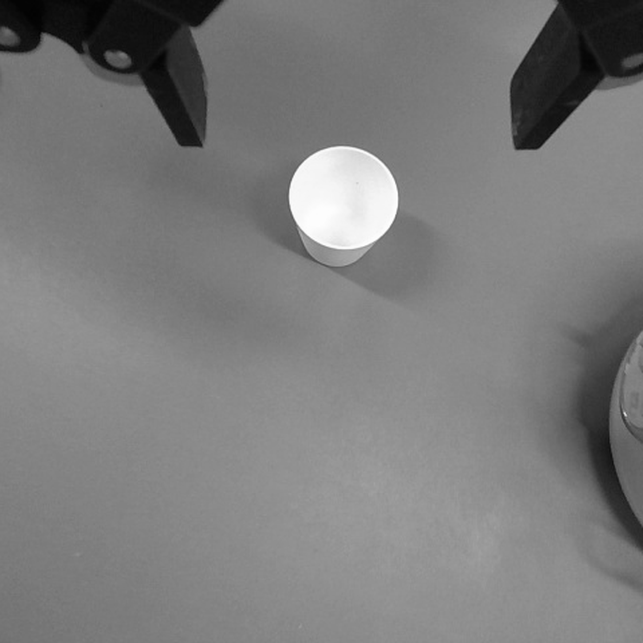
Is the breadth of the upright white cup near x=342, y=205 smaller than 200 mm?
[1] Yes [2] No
[1] Yes
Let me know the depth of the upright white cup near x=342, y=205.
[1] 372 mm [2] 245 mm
[1] 372 mm
